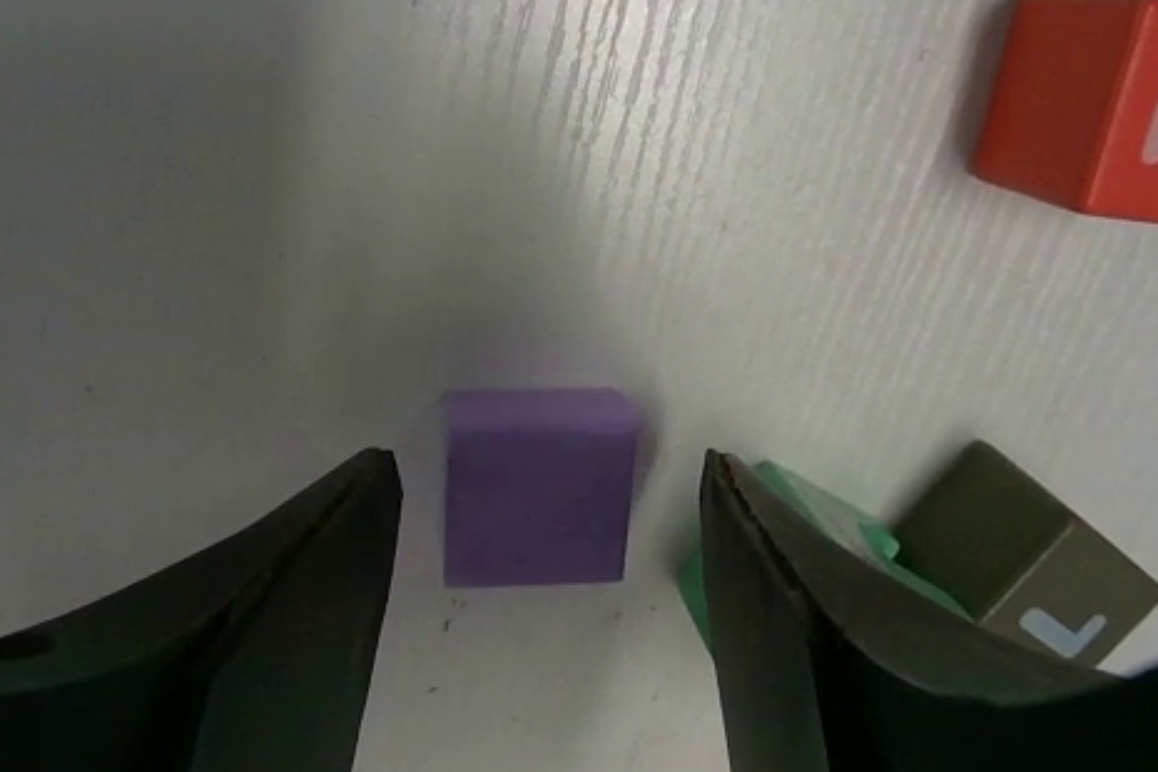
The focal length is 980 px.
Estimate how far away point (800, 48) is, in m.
0.150
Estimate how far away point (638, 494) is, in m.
0.174
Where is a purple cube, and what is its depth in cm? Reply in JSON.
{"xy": [536, 481], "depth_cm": 15.2}
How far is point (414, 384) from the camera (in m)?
0.159
